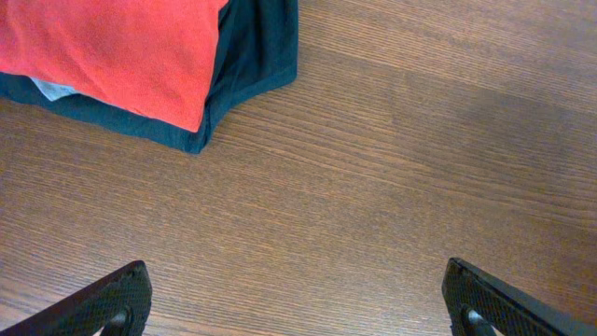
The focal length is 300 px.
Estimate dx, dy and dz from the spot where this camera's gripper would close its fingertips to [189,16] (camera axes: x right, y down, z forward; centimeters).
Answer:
(-5.5, -11.1, 5.8)

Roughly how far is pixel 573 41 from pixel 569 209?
16.2 centimetres

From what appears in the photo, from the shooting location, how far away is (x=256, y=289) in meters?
0.243

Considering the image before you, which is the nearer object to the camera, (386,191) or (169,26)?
(169,26)

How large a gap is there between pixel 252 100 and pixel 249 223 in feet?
0.346

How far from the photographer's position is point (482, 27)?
0.285 meters

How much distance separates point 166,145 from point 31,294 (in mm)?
156

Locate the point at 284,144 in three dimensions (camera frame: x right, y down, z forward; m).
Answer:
(-0.013, -0.021, 0.260)

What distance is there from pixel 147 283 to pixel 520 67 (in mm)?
343

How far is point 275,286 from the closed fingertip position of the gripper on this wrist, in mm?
162

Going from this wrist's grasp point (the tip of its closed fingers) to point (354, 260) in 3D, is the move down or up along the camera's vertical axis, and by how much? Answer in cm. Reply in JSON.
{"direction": "down", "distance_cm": 4.3}

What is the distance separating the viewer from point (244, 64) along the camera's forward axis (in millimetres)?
245

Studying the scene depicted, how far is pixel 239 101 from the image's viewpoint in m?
0.249

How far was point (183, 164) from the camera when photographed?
0.831 feet

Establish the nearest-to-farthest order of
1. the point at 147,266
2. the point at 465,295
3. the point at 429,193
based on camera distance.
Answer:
the point at 465,295 → the point at 147,266 → the point at 429,193

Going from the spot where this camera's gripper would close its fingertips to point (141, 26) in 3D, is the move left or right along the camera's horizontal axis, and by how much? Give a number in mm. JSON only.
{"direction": "left", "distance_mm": 82}

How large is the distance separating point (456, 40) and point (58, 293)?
40.4 centimetres

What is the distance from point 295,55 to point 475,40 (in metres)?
0.174

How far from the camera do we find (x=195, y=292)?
0.789ft

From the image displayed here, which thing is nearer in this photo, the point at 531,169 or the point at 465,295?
the point at 465,295

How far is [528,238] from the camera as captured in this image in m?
0.261

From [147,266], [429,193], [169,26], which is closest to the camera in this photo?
[169,26]

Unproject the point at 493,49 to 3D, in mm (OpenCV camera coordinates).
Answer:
(183, -112, 283)

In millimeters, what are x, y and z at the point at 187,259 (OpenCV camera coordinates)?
(-90, 73, 244)

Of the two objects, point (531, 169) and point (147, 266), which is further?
point (531, 169)

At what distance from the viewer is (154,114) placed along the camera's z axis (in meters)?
0.179

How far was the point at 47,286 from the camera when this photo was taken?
23.5 cm
